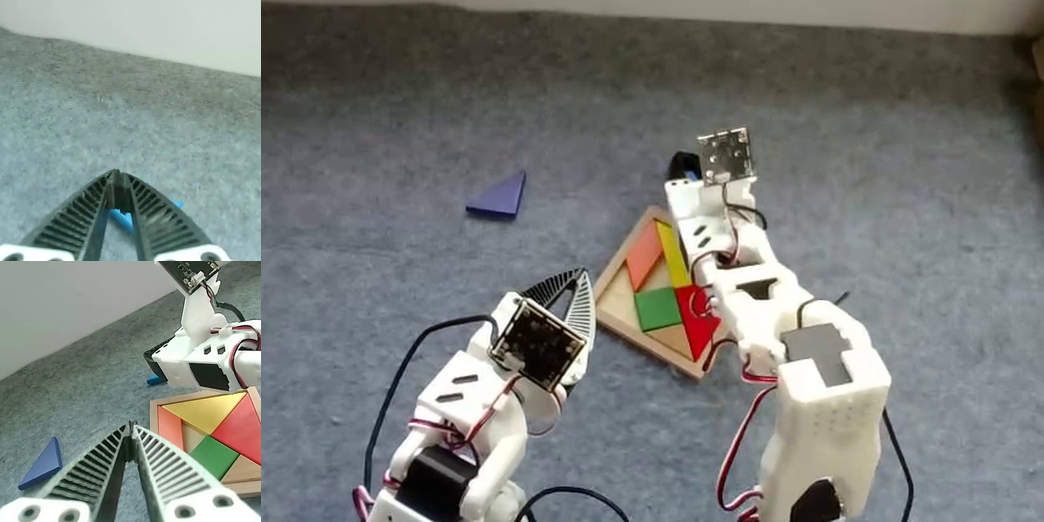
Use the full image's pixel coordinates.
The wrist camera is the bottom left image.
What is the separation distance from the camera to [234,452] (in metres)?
0.22

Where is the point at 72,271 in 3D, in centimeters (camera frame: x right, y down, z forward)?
(-9.6, -20.0, 41.7)

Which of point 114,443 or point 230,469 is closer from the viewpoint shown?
point 114,443

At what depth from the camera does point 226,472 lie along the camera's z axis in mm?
210

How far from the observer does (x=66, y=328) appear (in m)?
0.46

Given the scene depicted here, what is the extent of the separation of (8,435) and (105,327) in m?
0.26

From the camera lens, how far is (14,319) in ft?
1.38

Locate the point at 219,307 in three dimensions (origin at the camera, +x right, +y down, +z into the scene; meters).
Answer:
(0.153, -0.144, 0.416)

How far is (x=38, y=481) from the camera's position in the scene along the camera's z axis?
0.27 metres

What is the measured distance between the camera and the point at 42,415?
353 mm

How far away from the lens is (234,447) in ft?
0.73

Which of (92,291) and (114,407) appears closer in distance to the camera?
(114,407)

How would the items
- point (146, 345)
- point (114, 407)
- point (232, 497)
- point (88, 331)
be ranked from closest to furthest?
1. point (232, 497)
2. point (114, 407)
3. point (146, 345)
4. point (88, 331)

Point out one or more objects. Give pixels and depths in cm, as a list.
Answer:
- green square (214, 455): 22.2 cm
- yellow triangle (210, 413): 25.6 cm
- orange parallelogram (170, 427): 26.1 cm
- red triangle (249, 435): 22.6 cm

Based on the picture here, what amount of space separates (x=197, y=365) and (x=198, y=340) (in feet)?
0.08

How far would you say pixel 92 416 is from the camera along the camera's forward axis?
1.056 ft

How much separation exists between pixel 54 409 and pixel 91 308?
21.2 centimetres

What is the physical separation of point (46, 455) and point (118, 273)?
1.105 ft
